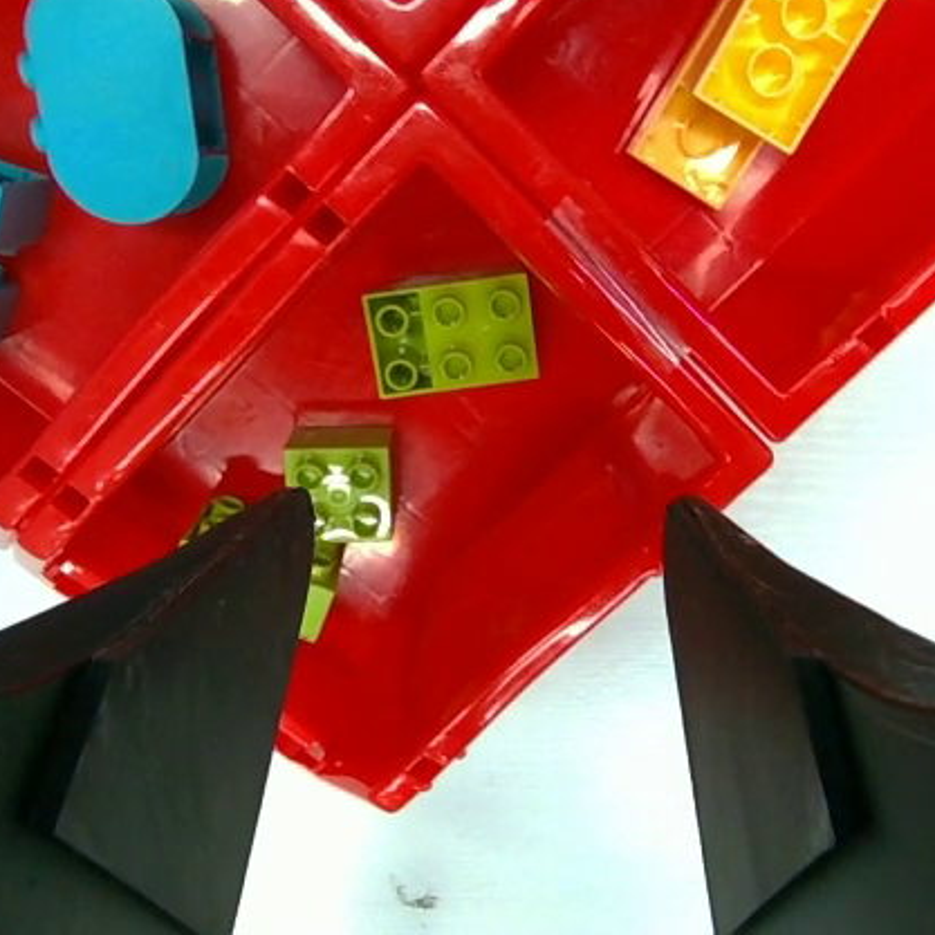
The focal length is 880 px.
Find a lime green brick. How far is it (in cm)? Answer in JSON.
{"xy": [456, 335], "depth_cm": 25.2}
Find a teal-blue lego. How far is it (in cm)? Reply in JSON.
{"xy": [122, 59], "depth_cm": 21.4}
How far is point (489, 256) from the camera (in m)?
0.264
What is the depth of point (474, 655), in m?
0.241
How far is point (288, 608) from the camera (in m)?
0.136
